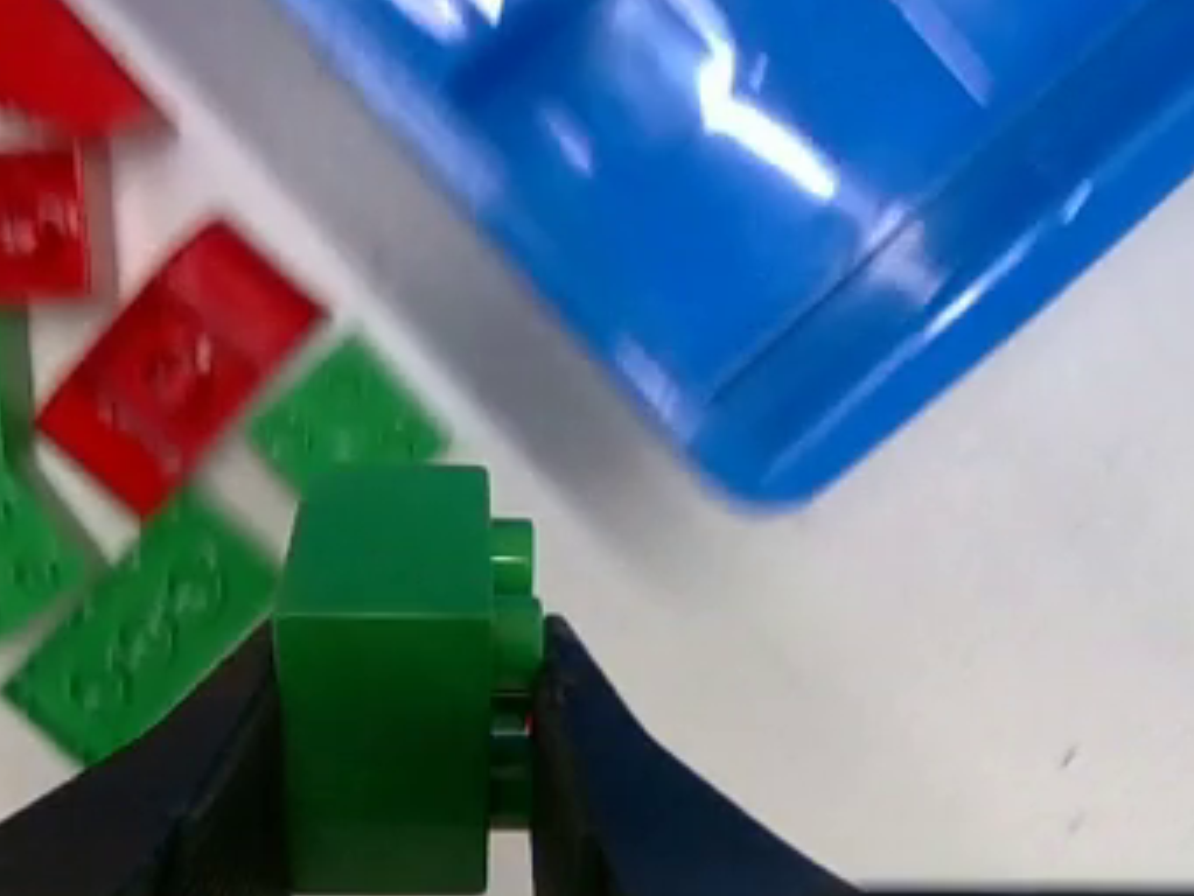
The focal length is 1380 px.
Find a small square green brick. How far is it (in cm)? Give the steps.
Location: (348, 418)
Edge pixels: (290, 484), (400, 386)
Span in pixels = sqrt((400 - 290)^2 + (484 - 386)^2) = 147 px
Physical span ≈ 3.1 cm
Depth = focal length * physical span / span in pixels = 1380 * 3.1 / 147 = 29.1 cm
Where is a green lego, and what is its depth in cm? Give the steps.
Location: (183, 596)
Edge pixels: (51, 736), (240, 534)
Span in pixels = sqrt((240 - 51)^2 + (736 - 534)^2) = 277 px
Physical span ≈ 6.3 cm
Depth = focal length * physical span / span in pixels = 1380 * 6.3 / 277 = 31.4 cm
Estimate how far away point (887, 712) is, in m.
0.309
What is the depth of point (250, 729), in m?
0.109
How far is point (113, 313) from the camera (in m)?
0.278
